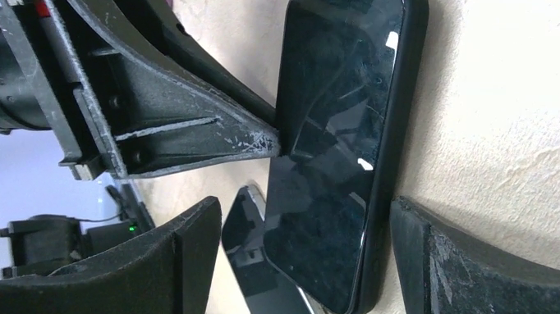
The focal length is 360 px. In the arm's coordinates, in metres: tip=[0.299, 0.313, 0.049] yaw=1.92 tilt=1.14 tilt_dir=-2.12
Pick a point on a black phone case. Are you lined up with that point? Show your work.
Black phone case: pixel (414, 25)
Going straight down, the gripper lands at: (335, 198)
Error right in the picture ≈ 0.037 m
Error up in the picture ≈ 0.066 m
Picture right, in the arm's axes = (cos(yaw), sin(yaw)) = (cos(1.92), sin(1.92)) = (-0.342, 0.940)
Picture up, in the arm's axes = (-sin(yaw), cos(yaw)) = (-0.940, -0.342)
Move = error right × picture right + error up × picture up = 0.037 × (-0.342, 0.940) + 0.066 × (-0.940, -0.342) = (-0.075, 0.012) m
Goal = tip + move = (0.299, 0.313) + (-0.075, 0.012) = (0.224, 0.325) m
Distance to move = √((-0.075)² + 0.012²) = 0.076 m
Lined up (within 0.02 m)? 0.076 ≥ 0.02, so no
